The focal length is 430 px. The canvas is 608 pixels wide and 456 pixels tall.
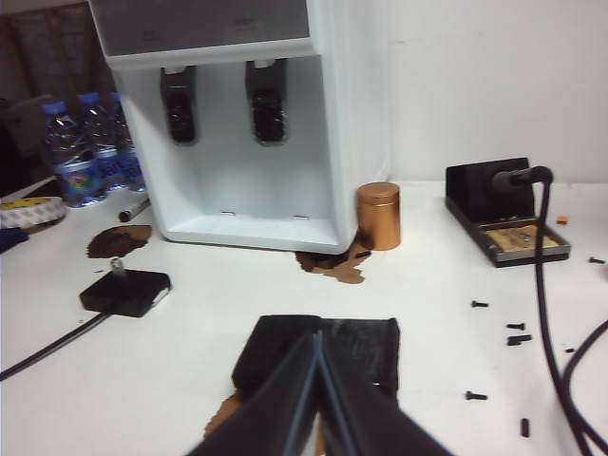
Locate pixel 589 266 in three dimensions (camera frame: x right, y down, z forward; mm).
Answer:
(266, 38, 413)

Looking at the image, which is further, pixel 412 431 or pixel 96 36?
pixel 96 36

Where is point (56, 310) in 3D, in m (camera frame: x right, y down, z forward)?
(-0.254, 0.084, 0.437)

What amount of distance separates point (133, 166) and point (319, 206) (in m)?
0.39

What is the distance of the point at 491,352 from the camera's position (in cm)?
32.5

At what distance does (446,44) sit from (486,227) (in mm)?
275

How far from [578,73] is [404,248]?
0.34 m

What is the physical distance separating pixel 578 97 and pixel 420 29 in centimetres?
22.5

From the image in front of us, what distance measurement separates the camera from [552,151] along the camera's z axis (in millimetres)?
607

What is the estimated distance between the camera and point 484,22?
22.17 inches

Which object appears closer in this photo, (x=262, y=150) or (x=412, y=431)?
(x=412, y=431)

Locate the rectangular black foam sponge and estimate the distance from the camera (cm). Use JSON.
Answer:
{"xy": [369, 345], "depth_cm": 28.8}

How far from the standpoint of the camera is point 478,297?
0.39 m

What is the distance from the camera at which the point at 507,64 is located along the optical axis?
57.6cm

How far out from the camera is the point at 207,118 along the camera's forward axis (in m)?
0.48

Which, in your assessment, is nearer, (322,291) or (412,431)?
(412,431)

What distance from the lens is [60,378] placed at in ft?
1.14

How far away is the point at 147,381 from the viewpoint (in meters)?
0.34
